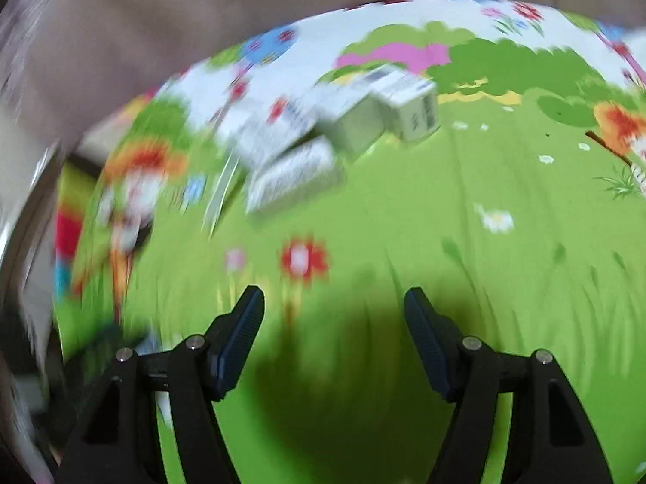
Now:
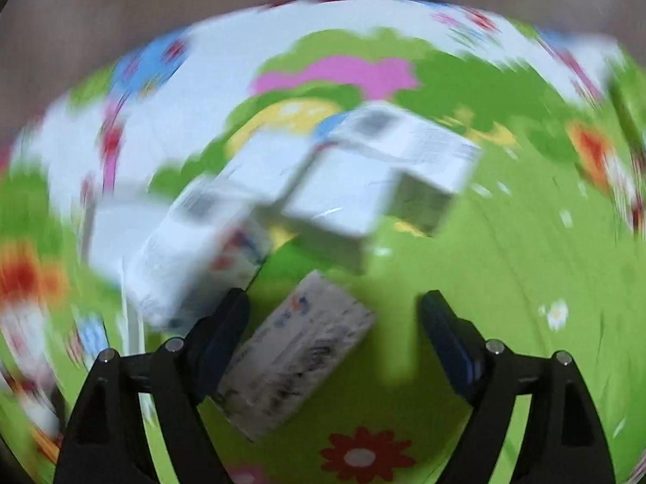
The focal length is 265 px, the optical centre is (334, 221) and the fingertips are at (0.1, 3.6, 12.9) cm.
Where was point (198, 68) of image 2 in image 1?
[301, 49]
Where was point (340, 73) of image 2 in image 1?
[395, 55]
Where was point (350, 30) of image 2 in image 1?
[409, 24]
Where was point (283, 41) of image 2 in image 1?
[359, 32]
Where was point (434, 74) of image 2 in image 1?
[466, 54]
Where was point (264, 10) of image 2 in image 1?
[347, 10]
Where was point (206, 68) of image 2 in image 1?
[306, 50]
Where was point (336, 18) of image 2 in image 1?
[398, 15]
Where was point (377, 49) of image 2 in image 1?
[426, 37]
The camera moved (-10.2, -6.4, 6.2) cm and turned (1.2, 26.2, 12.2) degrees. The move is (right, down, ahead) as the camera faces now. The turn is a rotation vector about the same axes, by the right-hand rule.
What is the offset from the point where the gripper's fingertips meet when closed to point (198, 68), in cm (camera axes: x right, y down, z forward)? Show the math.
Same point in image 1: (301, 49)
Lens distortion: too large to triangulate
Depth ~ 19.7 cm
Right of the camera ~ -13.0 cm
Down from the camera ~ -14.6 cm
Offset = (right, down, depth) - fingertips = (-13.0, -14.6, 19.7) - (0.1, 3.6, 12.9) = (-13.1, -18.2, 6.8) cm
Between the fingers? no
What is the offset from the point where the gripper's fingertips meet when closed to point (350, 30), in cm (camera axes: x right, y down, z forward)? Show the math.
Same point in image 1: (409, 24)
Lens distortion: too large to triangulate
Depth ~ 21.3 cm
Right of the camera ~ 1.6 cm
Down from the camera ~ -19.0 cm
Offset = (right, down, depth) - fingertips = (1.6, -19.0, 21.3) - (0.1, 3.6, 12.9) = (1.5, -22.6, 8.4) cm
Between the fingers? no
